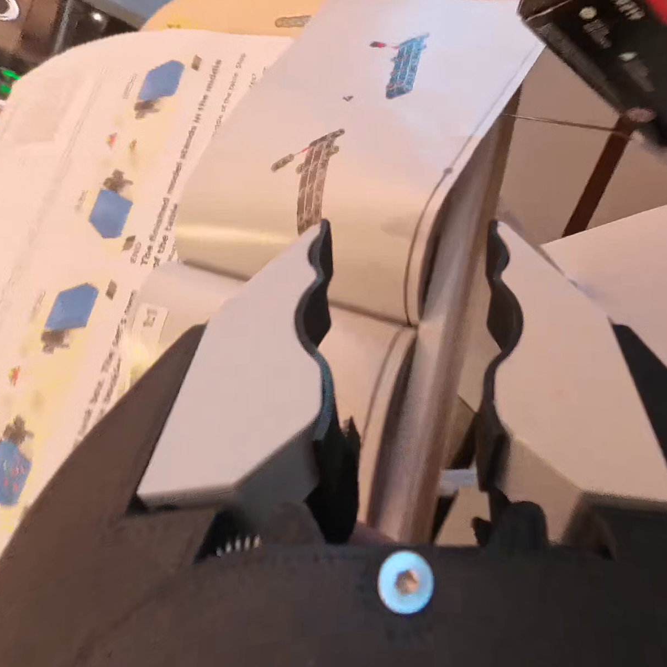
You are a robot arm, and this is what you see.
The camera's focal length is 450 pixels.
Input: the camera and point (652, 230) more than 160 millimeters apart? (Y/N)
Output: Y
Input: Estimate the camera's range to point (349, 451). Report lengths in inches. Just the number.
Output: 6.3
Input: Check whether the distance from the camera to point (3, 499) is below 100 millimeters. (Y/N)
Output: N
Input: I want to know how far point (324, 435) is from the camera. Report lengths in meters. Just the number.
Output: 0.076
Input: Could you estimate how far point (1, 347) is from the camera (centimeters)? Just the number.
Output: 27.2
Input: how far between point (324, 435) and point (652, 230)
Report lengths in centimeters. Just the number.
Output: 29.1
